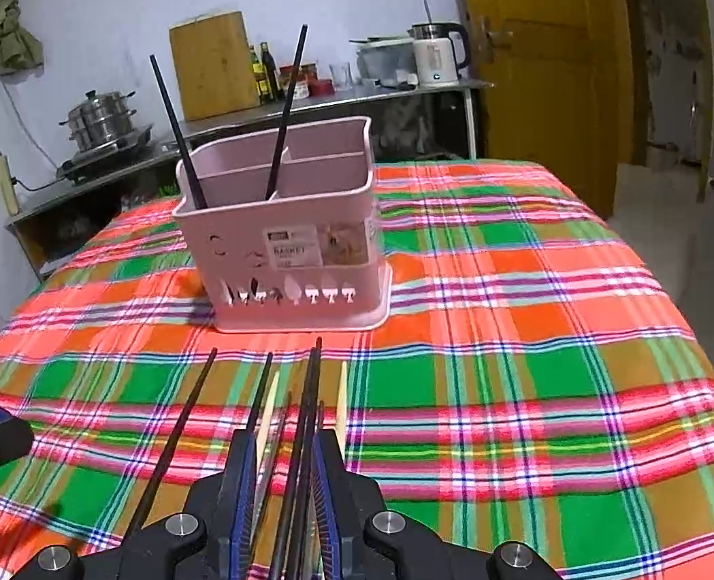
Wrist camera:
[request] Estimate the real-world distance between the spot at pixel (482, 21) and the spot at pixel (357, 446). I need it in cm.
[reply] 166.6 cm
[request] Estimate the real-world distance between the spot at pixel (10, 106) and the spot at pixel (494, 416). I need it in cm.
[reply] 192.3 cm
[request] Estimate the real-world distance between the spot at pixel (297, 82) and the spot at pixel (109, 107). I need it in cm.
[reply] 73.1 cm
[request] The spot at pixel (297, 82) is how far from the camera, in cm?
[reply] 152.8 cm
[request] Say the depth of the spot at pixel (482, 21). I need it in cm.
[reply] 133.3 cm
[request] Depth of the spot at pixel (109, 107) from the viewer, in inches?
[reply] 48.4 in
